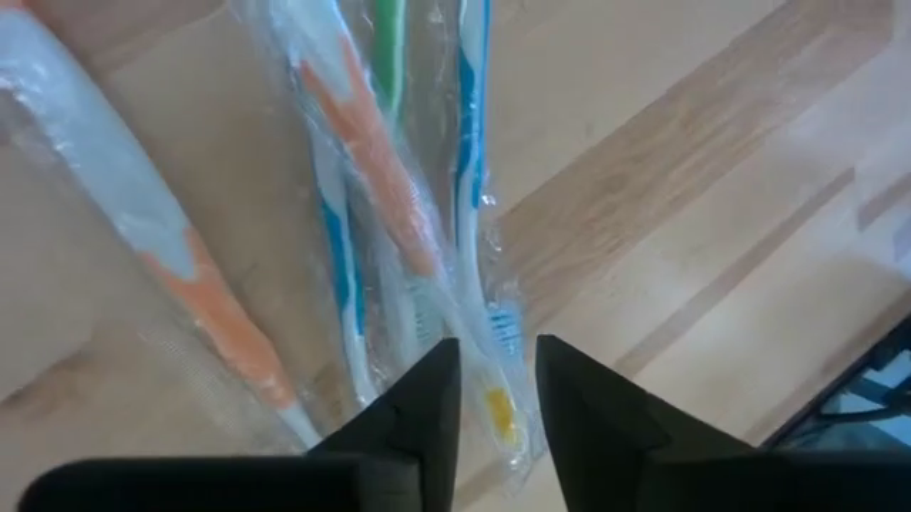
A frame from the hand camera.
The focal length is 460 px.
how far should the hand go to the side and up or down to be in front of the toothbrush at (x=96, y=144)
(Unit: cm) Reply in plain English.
Lining up the fingers on the toothbrush at (x=96, y=144) means moving them 8.8 centimeters left and 4.5 centimeters up.
